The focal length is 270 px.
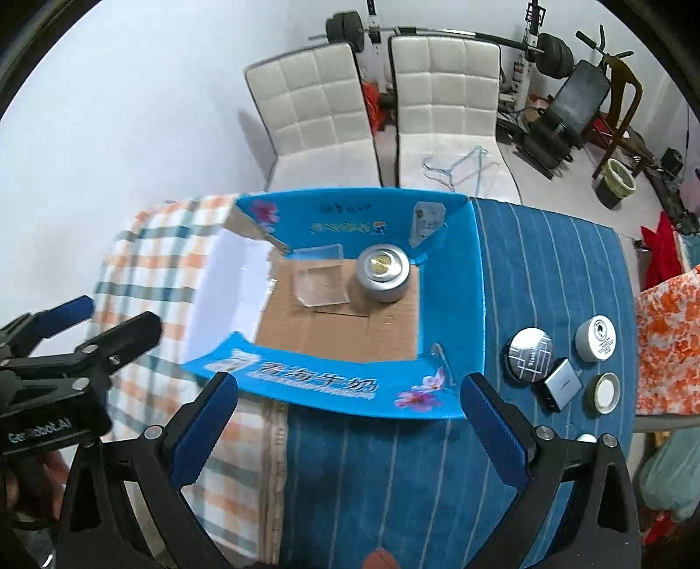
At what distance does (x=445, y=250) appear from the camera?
12.77 inches

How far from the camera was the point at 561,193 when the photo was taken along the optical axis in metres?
1.145

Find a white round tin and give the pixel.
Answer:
[596,339]

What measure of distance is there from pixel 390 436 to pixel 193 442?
303 millimetres

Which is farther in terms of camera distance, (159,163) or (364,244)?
(159,163)

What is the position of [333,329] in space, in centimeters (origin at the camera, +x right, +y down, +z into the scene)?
(-1.9, 4.6, 38.0)

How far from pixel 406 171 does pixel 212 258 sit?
72.3cm

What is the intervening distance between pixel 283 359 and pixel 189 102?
910 millimetres

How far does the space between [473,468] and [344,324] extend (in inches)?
10.93

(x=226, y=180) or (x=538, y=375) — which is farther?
(x=226, y=180)

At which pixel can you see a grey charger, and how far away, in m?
[562, 384], 0.265 m

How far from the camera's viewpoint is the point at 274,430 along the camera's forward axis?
1.139ft

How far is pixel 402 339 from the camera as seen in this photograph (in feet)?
1.156

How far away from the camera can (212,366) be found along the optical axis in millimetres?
302

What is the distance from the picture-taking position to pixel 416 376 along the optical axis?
301mm

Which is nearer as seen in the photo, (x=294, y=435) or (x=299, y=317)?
(x=294, y=435)

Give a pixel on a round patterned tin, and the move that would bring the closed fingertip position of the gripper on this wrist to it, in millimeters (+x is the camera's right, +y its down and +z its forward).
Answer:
(530,356), offset (244, 41, 163)

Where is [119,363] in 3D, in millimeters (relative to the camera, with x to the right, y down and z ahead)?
(-98, 28, 82)

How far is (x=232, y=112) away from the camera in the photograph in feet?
2.786

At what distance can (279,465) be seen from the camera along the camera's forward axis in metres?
0.328

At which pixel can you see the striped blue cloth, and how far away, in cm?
[394, 473], 29.9 cm

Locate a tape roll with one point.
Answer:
(605, 393)
